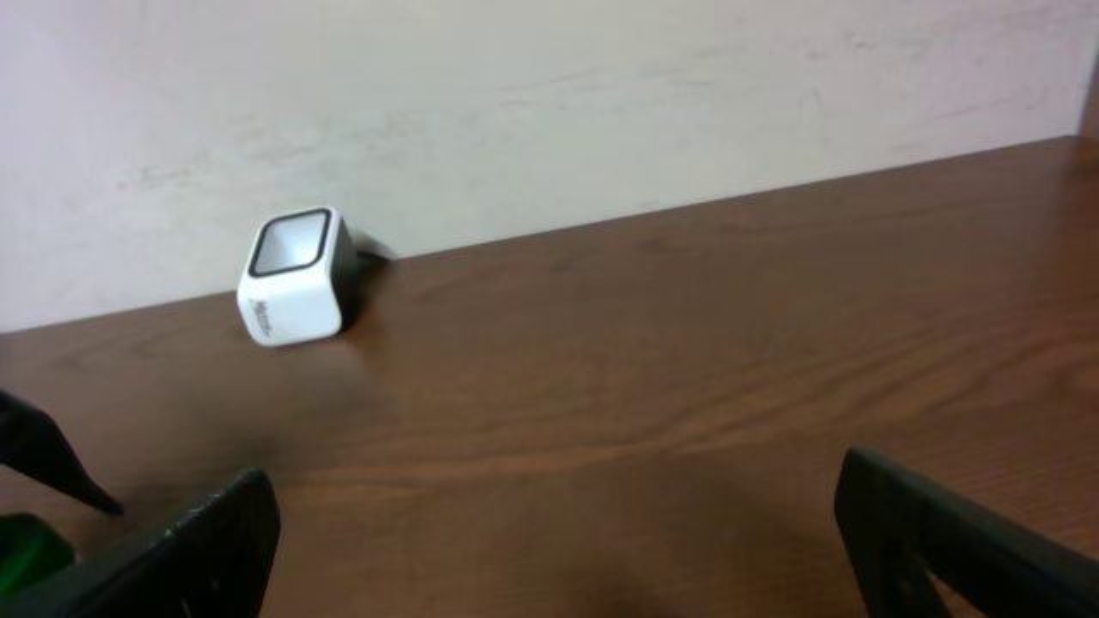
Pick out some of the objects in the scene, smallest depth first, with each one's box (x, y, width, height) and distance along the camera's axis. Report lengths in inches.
1. black pointed object: [0, 390, 124, 125]; 8.5 in
2. white square box: [237, 206, 122, 141]; 18.8 in

